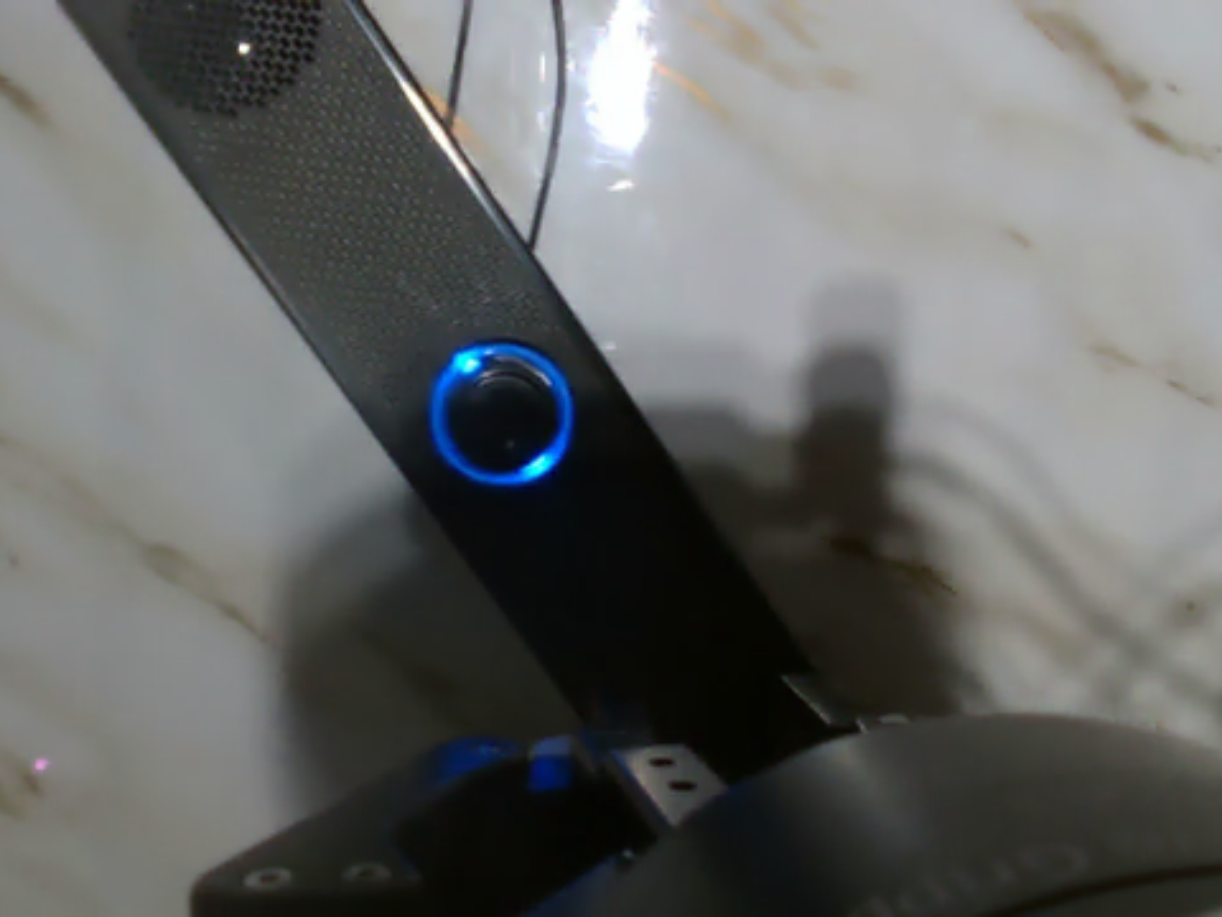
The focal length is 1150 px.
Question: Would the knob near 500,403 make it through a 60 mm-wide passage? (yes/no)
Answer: yes

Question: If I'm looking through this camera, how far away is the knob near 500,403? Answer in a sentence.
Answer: The distance from the camera to the knob near 500,403 is 28.5 cm.

